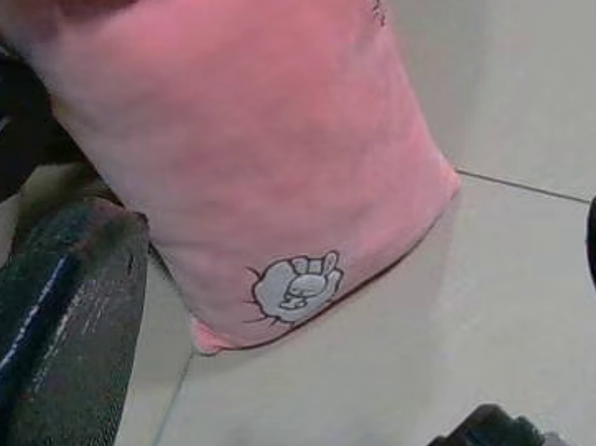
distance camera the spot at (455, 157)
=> 63.1 centimetres
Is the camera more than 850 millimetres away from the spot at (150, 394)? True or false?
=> False
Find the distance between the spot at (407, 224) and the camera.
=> 55.8 centimetres
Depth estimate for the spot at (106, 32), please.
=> 35.1 centimetres
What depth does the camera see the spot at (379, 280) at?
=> 57.4 centimetres
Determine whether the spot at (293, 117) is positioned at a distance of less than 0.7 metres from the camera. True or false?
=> True
